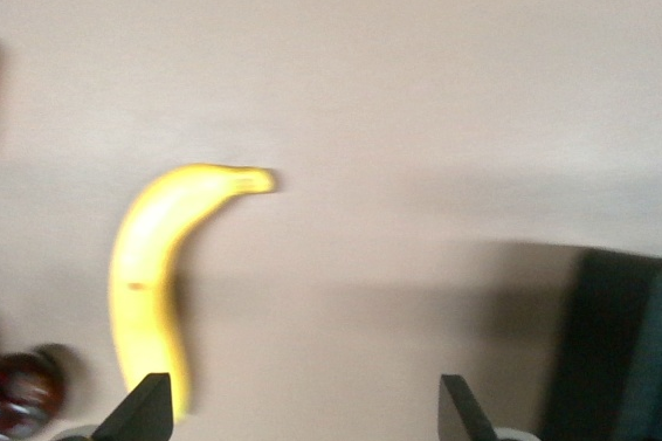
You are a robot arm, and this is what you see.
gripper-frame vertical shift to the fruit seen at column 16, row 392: Down: 5.7 centimeters.
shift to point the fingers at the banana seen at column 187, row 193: Left: 8.3 centimeters, up: 7.2 centimeters.
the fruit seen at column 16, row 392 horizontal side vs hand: Left.
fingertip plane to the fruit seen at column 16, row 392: 12.5 centimeters.
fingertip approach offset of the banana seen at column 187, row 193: 13.2 centimeters.
